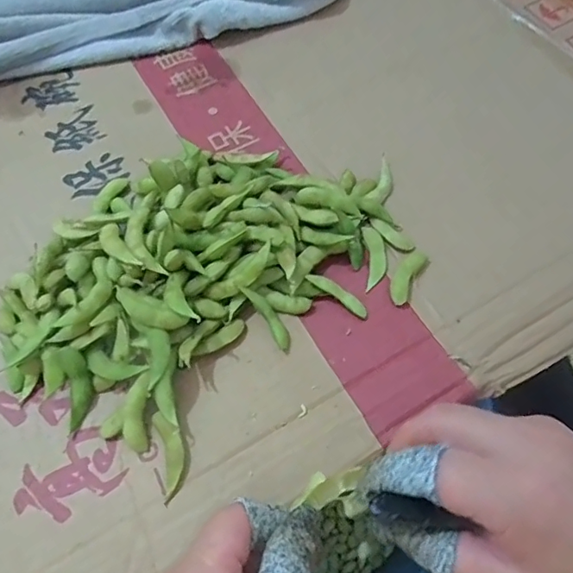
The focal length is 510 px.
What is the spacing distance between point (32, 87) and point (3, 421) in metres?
0.268

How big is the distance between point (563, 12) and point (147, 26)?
360 mm

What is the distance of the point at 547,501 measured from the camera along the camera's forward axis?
0.196 meters

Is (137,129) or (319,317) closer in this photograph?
(319,317)

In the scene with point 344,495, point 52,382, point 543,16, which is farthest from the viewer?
point 543,16

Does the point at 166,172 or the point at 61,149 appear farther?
the point at 61,149

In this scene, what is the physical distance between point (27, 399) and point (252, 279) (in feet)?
0.491

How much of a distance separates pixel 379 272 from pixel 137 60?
0.900ft

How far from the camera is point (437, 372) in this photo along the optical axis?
0.297 m

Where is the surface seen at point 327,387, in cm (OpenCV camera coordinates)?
(2.4, 5.9, 29.6)

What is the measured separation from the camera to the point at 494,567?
0.212 metres

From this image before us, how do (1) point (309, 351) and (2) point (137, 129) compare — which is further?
(2) point (137, 129)

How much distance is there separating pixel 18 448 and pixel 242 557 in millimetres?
151

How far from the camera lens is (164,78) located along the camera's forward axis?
410 mm

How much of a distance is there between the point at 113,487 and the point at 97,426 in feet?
0.118

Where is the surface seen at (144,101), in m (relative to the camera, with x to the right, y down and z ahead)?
(-0.112, -0.146, 0.400)

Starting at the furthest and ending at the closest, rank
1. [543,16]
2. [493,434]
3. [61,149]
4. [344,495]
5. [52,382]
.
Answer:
[543,16] > [61,149] > [52,382] > [344,495] > [493,434]

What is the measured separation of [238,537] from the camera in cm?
21.8

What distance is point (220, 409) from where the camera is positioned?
0.959 feet

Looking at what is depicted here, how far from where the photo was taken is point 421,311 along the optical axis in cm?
31.7

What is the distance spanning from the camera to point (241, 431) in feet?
0.941

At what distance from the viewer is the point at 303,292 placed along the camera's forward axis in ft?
1.029

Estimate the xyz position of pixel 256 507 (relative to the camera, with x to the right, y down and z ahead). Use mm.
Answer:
(-14, 102, 234)
